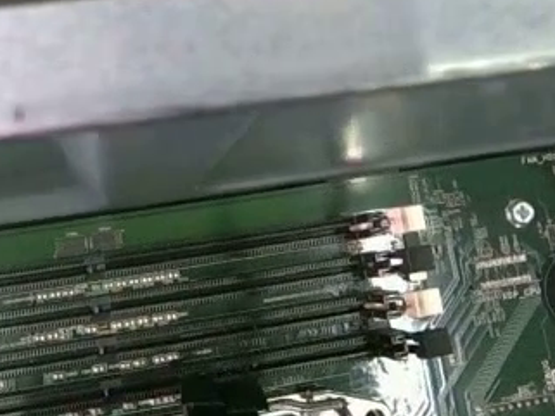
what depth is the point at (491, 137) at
17.8cm
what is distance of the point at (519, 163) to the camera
20.6cm
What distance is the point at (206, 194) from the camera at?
18.2cm
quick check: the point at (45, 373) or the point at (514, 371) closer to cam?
the point at (45, 373)
